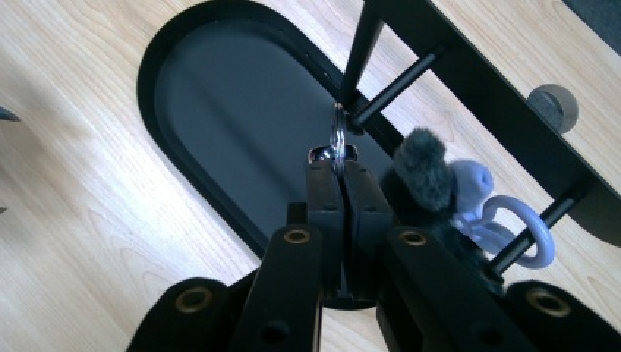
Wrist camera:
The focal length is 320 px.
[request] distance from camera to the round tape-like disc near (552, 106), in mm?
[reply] 297 mm
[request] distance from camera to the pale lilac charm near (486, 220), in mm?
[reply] 150 mm
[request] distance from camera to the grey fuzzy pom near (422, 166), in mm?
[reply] 151 mm
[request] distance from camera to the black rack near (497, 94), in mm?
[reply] 104 mm
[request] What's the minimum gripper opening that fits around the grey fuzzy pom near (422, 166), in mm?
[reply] 21 mm
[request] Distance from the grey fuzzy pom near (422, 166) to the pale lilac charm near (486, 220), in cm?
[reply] 4.0 cm
